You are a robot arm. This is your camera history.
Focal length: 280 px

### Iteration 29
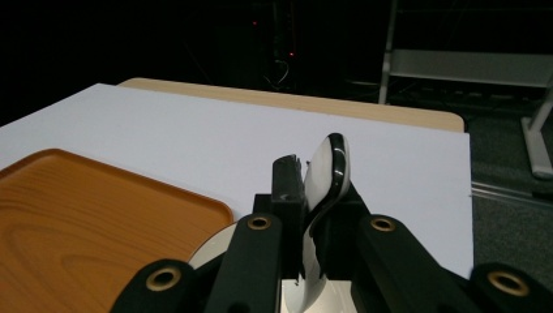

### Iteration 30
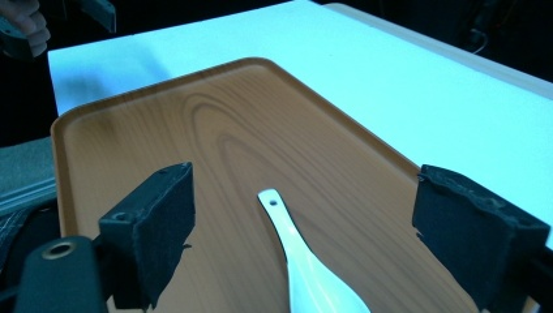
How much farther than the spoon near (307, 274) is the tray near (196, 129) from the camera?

12.6 centimetres

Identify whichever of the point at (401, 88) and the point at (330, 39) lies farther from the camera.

the point at (330, 39)

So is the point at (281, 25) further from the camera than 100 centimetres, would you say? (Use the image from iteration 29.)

yes

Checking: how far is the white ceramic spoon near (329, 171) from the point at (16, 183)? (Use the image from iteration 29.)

50.4 centimetres

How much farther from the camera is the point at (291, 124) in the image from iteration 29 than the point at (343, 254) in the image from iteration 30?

25.2 centimetres

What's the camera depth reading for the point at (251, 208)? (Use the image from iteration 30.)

23.1 centimetres

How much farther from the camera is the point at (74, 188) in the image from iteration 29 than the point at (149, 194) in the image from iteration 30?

30.4 centimetres

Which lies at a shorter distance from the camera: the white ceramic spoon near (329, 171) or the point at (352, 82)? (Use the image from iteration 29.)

the white ceramic spoon near (329, 171)

